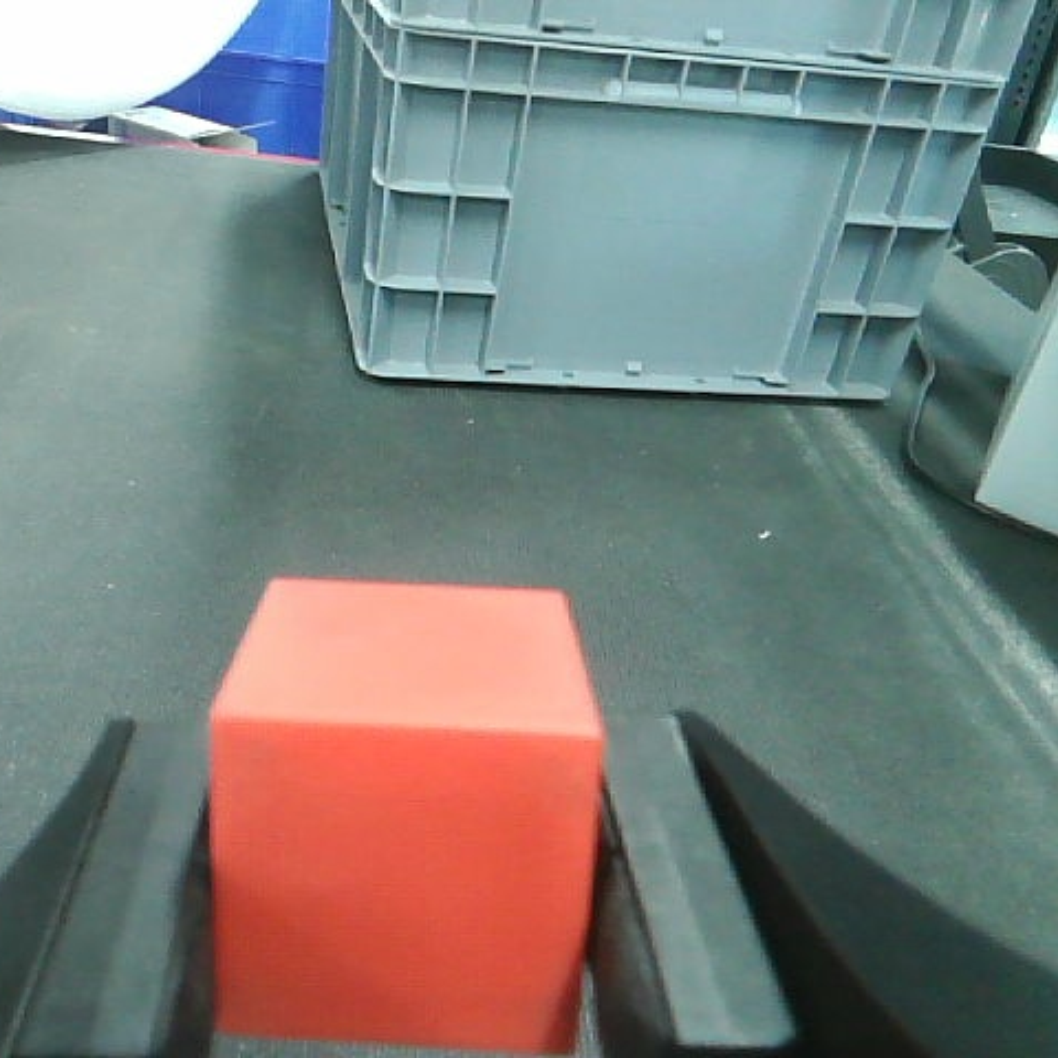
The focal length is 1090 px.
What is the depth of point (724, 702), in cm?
48.8
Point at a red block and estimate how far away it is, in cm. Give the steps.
Pixel: (406, 792)
Opposite edges: (212, 802), (597, 825)
Size in pixels = √((597 − 212)² + (825 − 802)²) = 386 px
Actual size ≈ 3.3 cm
Depth = focal length × actual size ÷ size in pixels = 1090 × 3.3 ÷ 386 = 9.3 cm
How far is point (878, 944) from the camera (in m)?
0.070
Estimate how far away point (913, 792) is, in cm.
45.0
